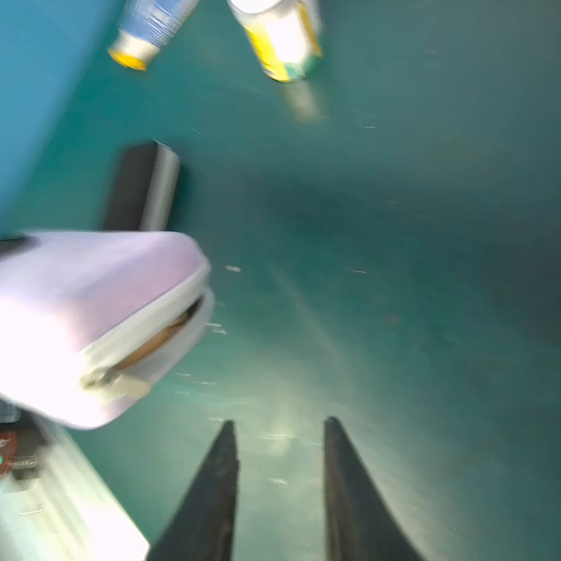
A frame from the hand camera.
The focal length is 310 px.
Is the slim beige-tan umbrella located at 163,341 left or right of the robot hand?
Left.
Break down the path from the hand to the zip slider located at 98,381 into its three gripper-frame parts.
Left: 0.054m, then up: 0.015m, then forward: 0.009m.
How far up or down in the gripper frame must the TCP shift to be aligned with the slim beige-tan umbrella located at 163,341?
Up: 0.013m.
Depth reading at the slim beige-tan umbrella located at 163,341?
0.116m.
